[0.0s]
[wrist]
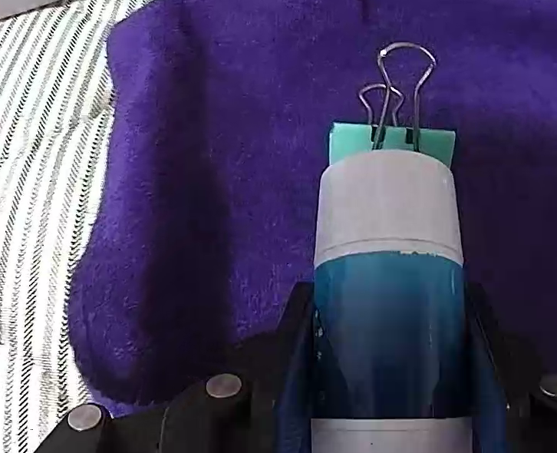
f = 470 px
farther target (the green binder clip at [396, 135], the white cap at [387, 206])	the green binder clip
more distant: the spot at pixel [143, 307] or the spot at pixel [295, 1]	the spot at pixel [295, 1]
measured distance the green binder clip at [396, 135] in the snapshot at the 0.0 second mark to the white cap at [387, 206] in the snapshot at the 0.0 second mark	0.05 m
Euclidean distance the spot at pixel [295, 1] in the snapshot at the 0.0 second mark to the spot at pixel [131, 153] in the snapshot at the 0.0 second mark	0.08 m
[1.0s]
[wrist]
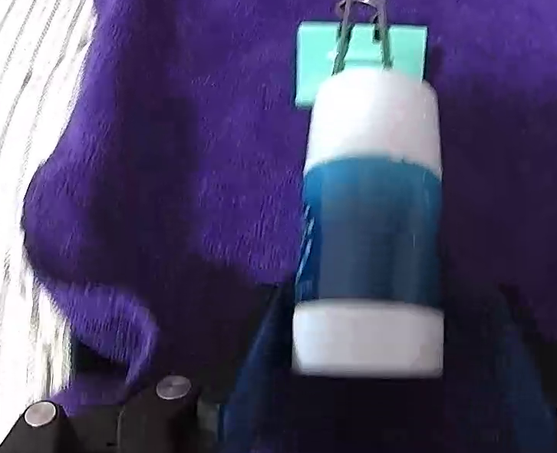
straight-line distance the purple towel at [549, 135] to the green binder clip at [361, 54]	0.07 m
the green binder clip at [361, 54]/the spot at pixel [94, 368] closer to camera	the spot at pixel [94, 368]
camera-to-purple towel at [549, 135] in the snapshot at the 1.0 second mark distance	0.14 m
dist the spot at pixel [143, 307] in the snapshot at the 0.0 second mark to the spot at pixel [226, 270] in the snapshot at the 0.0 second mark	0.04 m
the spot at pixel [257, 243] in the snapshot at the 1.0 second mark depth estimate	0.14 m
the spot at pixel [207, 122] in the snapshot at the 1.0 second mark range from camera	0.15 m
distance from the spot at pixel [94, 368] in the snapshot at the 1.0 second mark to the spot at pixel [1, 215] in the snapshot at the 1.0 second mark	0.09 m
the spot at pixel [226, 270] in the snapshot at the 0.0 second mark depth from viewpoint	0.15 m
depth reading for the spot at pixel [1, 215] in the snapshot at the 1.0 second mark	0.16 m
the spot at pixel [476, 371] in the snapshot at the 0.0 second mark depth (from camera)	0.09 m
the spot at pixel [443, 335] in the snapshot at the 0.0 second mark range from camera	0.09 m
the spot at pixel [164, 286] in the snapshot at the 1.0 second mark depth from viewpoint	0.12 m
